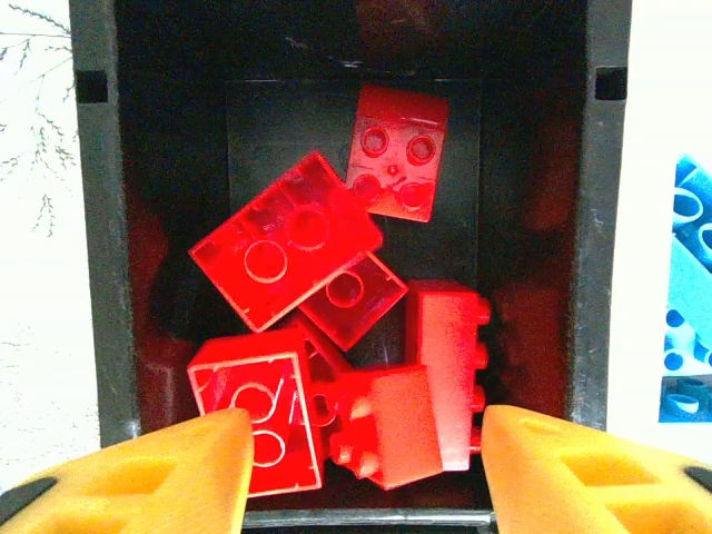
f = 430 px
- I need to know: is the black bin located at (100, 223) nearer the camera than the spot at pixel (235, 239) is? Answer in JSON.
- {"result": true}
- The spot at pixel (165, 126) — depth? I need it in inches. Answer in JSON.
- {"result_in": 4.4}
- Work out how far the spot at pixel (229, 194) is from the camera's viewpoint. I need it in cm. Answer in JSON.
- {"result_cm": 16.7}
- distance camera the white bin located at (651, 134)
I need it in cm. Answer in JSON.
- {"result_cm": 9.4}
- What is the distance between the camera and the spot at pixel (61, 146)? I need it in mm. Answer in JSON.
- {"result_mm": 171}
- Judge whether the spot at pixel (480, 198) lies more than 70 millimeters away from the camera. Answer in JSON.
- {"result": true}
